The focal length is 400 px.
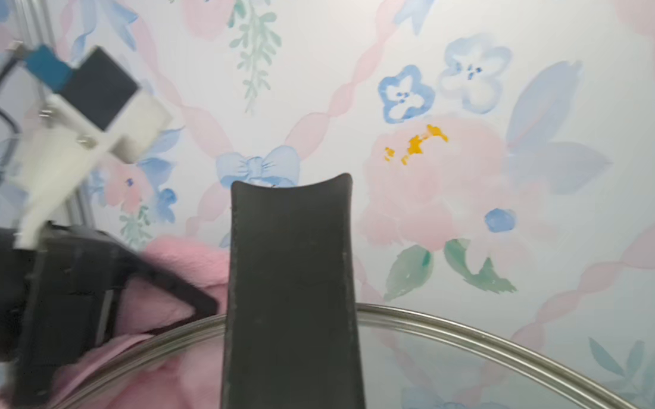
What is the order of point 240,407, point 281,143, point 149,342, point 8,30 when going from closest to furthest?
point 240,407 < point 149,342 < point 281,143 < point 8,30

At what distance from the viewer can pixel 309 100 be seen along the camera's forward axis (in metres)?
0.541

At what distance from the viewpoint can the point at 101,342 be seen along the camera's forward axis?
0.186m

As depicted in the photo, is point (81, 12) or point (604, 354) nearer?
point (604, 354)

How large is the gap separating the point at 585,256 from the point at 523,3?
0.836ft

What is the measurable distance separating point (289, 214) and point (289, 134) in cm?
46.3

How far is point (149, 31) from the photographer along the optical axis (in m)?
0.624

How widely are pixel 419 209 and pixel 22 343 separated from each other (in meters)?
0.431

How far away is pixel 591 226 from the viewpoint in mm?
439

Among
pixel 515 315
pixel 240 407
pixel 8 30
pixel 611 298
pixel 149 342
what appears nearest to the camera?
pixel 240 407

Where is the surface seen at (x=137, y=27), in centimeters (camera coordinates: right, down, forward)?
(-30.4, -26.1, 63.3)

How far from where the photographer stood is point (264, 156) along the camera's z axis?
589mm

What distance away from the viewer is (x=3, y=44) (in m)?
0.625

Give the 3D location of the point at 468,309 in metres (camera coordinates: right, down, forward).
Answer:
(0.176, 0.127, 0.512)

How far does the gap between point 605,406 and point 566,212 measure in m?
0.319

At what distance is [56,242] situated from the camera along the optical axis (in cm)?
17.0

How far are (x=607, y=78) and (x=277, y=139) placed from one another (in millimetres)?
379

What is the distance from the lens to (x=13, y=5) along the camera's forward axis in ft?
2.077

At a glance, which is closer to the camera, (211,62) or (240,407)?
(240,407)

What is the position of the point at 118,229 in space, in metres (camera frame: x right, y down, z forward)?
(-0.416, 0.048, 0.766)

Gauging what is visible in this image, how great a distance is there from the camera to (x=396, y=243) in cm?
53.4

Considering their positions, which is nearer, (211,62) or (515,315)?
(515,315)

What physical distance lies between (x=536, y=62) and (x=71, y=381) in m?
0.466
